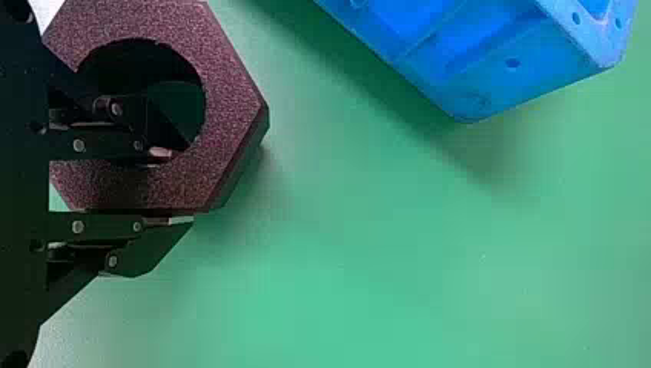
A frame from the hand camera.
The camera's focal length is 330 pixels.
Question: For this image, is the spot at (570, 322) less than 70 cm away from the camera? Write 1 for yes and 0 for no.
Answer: 1

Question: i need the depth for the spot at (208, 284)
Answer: 18.4 cm

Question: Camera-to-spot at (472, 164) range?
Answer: 25.6 cm

